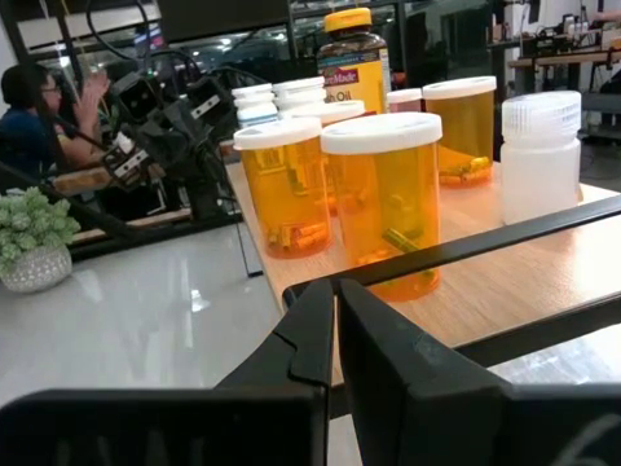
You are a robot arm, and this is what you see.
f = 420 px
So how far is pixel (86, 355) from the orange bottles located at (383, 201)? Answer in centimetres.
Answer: 40.2 centimetres.
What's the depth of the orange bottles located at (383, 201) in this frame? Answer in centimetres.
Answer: 17.3 centimetres.
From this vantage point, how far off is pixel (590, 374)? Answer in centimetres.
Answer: 30.1 centimetres.
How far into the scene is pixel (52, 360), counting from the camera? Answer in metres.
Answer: 0.438 metres.
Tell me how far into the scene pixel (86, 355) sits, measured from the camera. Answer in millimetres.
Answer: 438 millimetres.
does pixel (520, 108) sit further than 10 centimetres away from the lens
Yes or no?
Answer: Yes.
